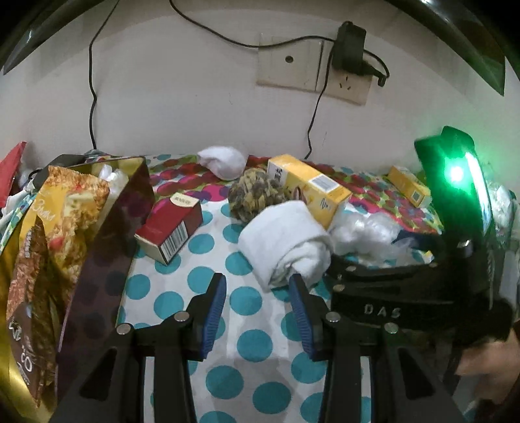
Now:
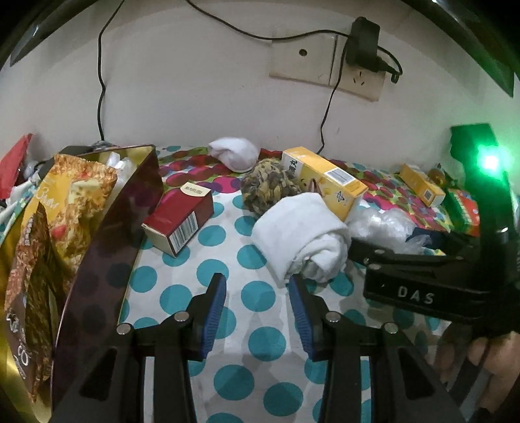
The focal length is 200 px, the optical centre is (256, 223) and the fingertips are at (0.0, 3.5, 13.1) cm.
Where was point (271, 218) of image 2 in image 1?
[255, 226]
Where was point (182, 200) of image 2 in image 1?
[172, 211]
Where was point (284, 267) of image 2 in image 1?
[267, 274]
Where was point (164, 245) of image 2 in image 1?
[156, 254]
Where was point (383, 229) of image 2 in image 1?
[367, 233]
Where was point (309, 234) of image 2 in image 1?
[291, 243]
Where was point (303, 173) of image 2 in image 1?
[288, 181]
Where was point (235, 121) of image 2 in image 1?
[223, 128]
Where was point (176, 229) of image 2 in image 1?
[167, 239]
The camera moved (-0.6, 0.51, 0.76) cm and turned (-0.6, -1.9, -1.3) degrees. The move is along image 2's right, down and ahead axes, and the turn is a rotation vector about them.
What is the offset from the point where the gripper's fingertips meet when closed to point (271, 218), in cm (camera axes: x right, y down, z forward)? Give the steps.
Same point in image 1: (255, 226)
Lens distortion: small
With the camera's turn undone = (255, 226) rotated by (0.6, 1.9, 1.3) degrees = (262, 224)
Parallax in x = 262 - 271 = -9 px, too small to triangulate
Depth by eye: about 14.6 cm
Right of the camera = (x - centre x) * depth / focal length = (271 - 256) * 14.6 / 200 = 1.1 cm
Down from the camera = (y - centre y) * depth / focal length = (218 - 223) * 14.6 / 200 = -0.4 cm
Offset = (right, down, depth) - fingertips = (1.1, -0.4, 14.6) - (0.0, 3.5, 13.1) = (1.1, -3.9, 1.5) cm
Would closing now pinch that exact spot? no
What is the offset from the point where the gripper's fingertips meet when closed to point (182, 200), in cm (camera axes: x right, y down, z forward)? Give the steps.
Same point in image 1: (172, 211)
Lens distortion: small
With the camera's turn undone = (172, 211) rotated by (0.6, 1.9, 1.3) degrees = (180, 207)
Parallax in y = 207 - 200 = 7 px, too small to triangulate
Depth by eye: about 15.8 cm
Right of the camera: about -6.2 cm
Down from the camera: about -1.9 cm
Offset = (right, down, depth) - fingertips = (-6.2, -1.9, 15.8) - (0.0, 3.5, 13.1) = (-6.2, -5.4, 2.7) cm
Would closing now pinch that exact spot? no
